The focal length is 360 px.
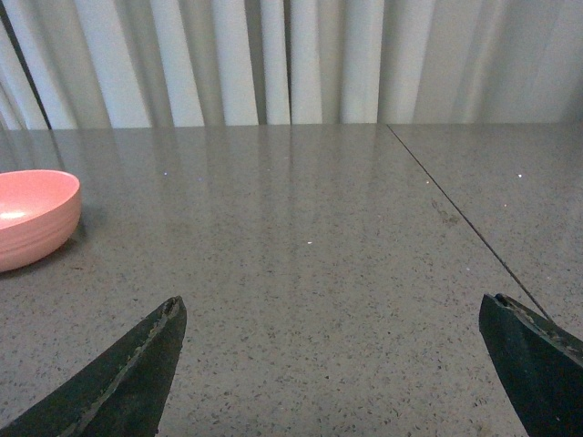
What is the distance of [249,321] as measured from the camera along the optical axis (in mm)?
259

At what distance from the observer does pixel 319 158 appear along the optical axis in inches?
21.46

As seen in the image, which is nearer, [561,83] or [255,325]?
[255,325]

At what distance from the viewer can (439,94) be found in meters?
0.71

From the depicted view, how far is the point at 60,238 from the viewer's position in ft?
1.04

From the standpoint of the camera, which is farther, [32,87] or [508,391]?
[32,87]

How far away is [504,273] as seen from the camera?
305 mm

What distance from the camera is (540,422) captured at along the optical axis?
79 millimetres

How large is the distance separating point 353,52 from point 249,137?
0.24m

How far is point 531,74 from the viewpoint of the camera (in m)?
0.69

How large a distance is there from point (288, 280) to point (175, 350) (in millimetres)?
209

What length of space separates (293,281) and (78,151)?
48.8 centimetres

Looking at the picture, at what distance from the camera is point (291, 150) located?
0.58 meters

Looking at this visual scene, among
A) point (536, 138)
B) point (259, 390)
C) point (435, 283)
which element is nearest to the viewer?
point (259, 390)

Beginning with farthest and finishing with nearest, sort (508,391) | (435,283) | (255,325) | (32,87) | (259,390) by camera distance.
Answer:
(32,87) > (435,283) > (255,325) > (259,390) > (508,391)

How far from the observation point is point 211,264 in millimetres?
319

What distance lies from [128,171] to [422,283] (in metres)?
0.42

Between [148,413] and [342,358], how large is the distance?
0.17 meters

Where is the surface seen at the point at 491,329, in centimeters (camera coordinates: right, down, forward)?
(5.2, 2.8, 9.4)

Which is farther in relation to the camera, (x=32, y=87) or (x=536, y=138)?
(x=32, y=87)

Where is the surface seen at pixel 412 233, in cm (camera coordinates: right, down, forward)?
(11.9, 1.1, 36.0)

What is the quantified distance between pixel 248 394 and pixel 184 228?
0.21 meters

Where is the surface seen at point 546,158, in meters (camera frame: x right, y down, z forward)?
(0.381, -0.096, 0.539)
